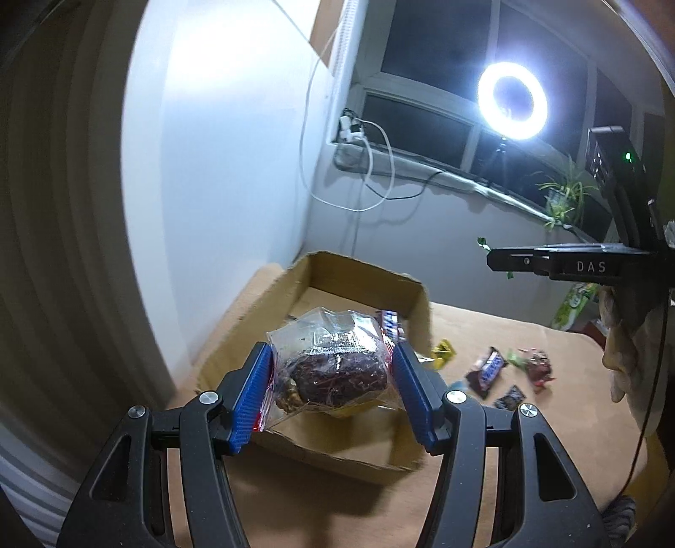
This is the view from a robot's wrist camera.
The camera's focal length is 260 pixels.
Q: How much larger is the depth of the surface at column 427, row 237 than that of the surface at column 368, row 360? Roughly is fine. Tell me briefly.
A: 663 mm, approximately.
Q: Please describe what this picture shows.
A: A black gripper with blue pads holds a clear plastic package of dark food over an open container on a table, with several wrapped items to the right and a lit lamp in front of a window.
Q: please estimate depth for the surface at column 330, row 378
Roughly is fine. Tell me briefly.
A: 95 mm, roughly.
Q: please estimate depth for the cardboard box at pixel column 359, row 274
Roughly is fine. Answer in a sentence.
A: The cardboard box at pixel column 359, row 274 sits about 359 mm away.
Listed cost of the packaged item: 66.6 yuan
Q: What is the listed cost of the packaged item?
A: 66.6 yuan
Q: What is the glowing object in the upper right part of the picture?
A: A ring light
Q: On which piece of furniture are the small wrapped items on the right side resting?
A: On the table
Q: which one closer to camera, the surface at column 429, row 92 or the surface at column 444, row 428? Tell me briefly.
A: The surface at column 444, row 428, I think.
